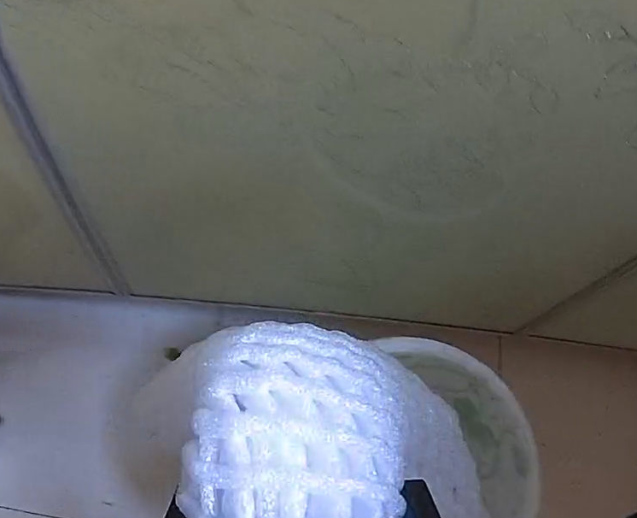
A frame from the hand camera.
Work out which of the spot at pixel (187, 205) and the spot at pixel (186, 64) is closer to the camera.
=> the spot at pixel (186, 64)
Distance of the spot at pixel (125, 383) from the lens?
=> 0.424m
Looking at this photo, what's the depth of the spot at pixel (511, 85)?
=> 0.222m
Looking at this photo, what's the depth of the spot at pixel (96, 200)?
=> 0.331m
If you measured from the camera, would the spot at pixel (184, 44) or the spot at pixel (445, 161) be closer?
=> the spot at pixel (184, 44)
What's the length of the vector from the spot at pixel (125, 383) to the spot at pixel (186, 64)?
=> 0.298m
